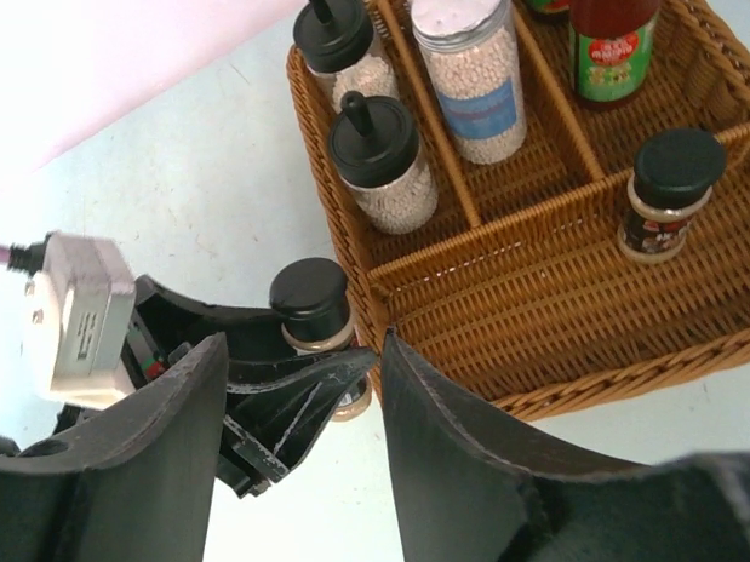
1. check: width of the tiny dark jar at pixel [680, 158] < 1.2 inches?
no
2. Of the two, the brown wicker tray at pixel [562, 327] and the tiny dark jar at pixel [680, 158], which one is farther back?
the brown wicker tray
